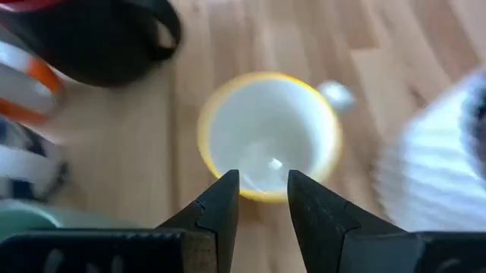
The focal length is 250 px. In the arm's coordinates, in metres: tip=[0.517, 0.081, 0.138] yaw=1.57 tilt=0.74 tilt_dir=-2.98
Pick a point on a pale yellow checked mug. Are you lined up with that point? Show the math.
Pale yellow checked mug: at (269, 125)
Going straight down, the gripper lands at: (272, 196)
Gap right in the image ≈ 0.000 m
Gap up in the image ≈ 0.057 m
Image right, in the arm's axes = (cos(yaw), sin(yaw)) = (cos(1.57), sin(1.57)) = (0.001, 1.000)
Image up, in the arm's axes = (-sin(yaw), cos(yaw)) = (-1.000, 0.001)
Move = gap right × image right + gap up × image up = 0.000 × (0.001, 1.000) + 0.057 × (-1.000, 0.001) = (-0.057, 0.000) m
Goal = tip + move = (0.517, 0.081) + (-0.057, 0.000) = (0.460, 0.081) m
Distance to move = √((-0.057)² + 0.000²) = 0.057 m
Lined up (within 0.02 m)? 0.057 ≥ 0.02, so no
